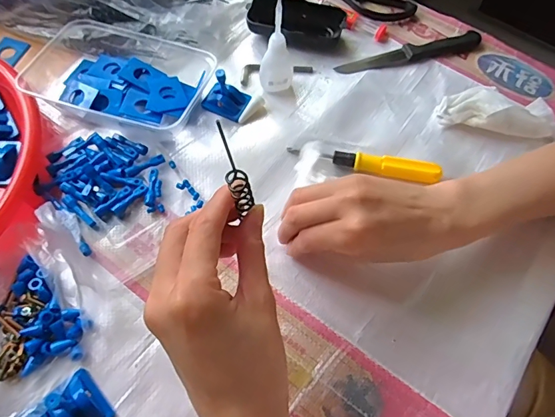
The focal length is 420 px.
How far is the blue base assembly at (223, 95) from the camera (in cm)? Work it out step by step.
Edges: (224, 70), (206, 110)
True size parallel to the image plane ≈ 4.3 cm
Apparent size = √((224 - 206)² + (110 - 70)²) = 44 px
Distance = focal length × true size / apparent size = 420 × 4.3 / 44 = 41.0 cm
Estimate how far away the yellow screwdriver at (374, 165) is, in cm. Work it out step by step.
Edges: (320, 156), (442, 175)
True size parallel to the image plane ≈ 11.8 cm
Apparent size = √((442 - 320)² + (175 - 156)²) = 123 px
Distance = focal length × true size / apparent size = 420 × 11.8 / 123 = 40.3 cm
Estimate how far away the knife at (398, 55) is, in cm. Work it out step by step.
Edges: (333, 69), (481, 39)
True size parallel to the image plane ≈ 17.0 cm
Apparent size = √((481 - 333)² + (69 - 39)²) = 151 px
Distance = focal length × true size / apparent size = 420 × 17.0 / 151 = 47.3 cm
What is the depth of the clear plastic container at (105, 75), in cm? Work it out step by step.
Edges: (35, 55), (199, 100)
True size parallel to the image plane ≈ 17.4 cm
Apparent size = √((199 - 35)² + (100 - 55)²) = 170 px
Distance = focal length × true size / apparent size = 420 × 17.4 / 170 = 43.0 cm
